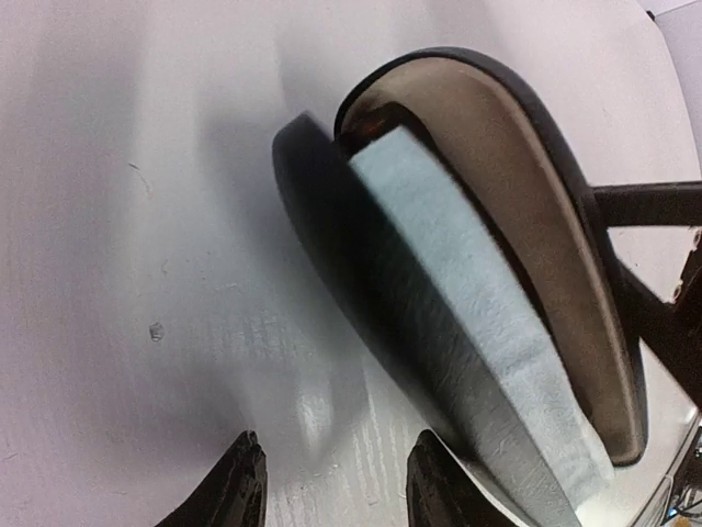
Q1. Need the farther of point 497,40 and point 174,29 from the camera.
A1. point 497,40

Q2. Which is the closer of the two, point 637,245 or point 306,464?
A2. Point 306,464 is nearer the lens.

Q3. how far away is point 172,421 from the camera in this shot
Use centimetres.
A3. Approximately 8.7cm.

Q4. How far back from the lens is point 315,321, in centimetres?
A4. Approximately 10.7cm.

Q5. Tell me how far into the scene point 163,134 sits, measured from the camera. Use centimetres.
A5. Close to 9.0cm.

